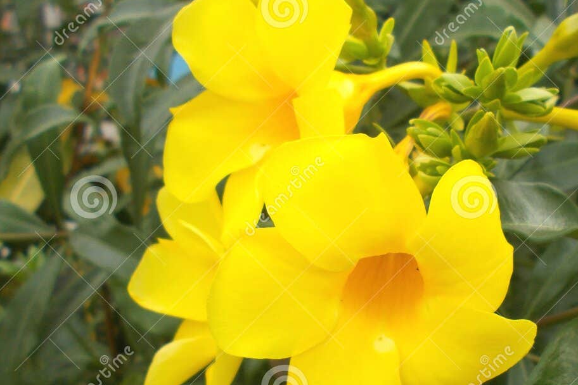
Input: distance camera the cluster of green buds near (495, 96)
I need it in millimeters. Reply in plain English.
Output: It's roughly 222 millimetres from the lens.
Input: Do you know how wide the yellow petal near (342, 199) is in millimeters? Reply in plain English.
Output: Something like 34 millimetres.
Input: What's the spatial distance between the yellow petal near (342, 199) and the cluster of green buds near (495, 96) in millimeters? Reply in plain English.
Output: approx 50 millimetres
